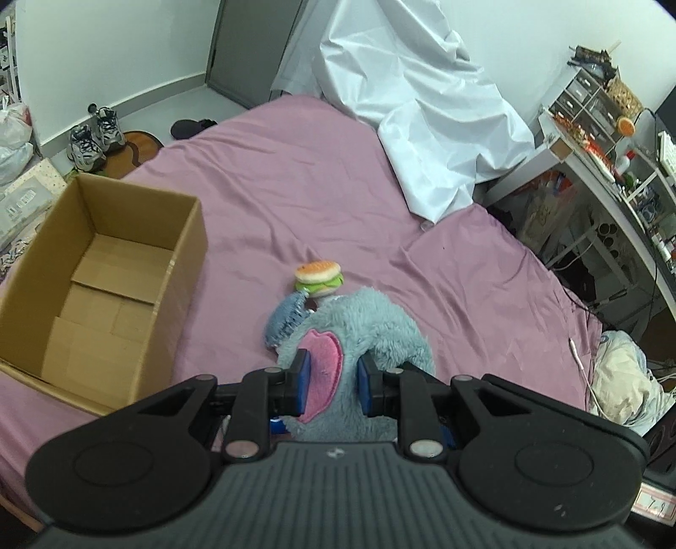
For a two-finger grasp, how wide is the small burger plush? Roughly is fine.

About 5 centimetres across.

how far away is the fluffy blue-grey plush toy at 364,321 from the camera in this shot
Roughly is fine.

Roughly 15 centimetres from the viewpoint.

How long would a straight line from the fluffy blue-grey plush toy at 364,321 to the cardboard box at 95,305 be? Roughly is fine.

My estimate is 29 centimetres.

